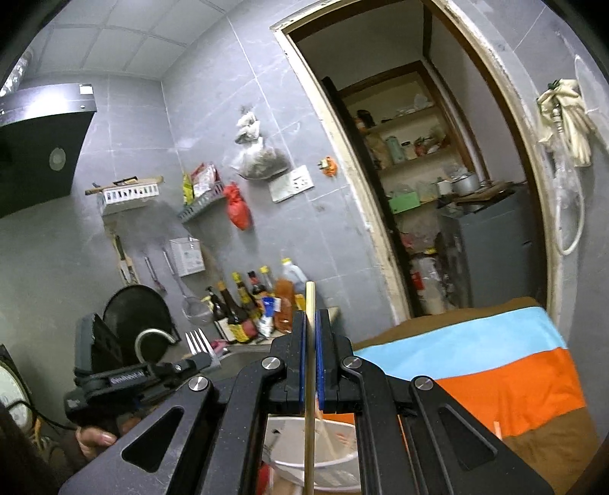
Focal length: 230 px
(1) If you measured from the camera, would pixel (218, 269) or pixel (249, 162) be closer?
Solution: pixel (249, 162)
(2) Estimate the real-world distance between pixel (451, 123) and pixel (397, 261).
Solution: roughly 1484 mm
(3) What's the 3D distance pixel (426, 324) to pixel (163, 299)?
Solution: roughly 928 mm
(4) Answer this for the image: pixel (426, 324) closer to the camera than pixel (451, 123)?
Solution: yes
(5) How far is pixel (163, 299) from me, looking through this camera?
Solution: roughly 814 mm
(6) please estimate depth for pixel (432, 259)
Solution: roughly 1637 mm
(7) Based on this photo, what's the distance between pixel (432, 259) and pixel (249, 162)?
Solution: roughly 1513 mm
(8) So how far away from us is pixel (397, 261) in this picture?
Solution: roughly 877 mm
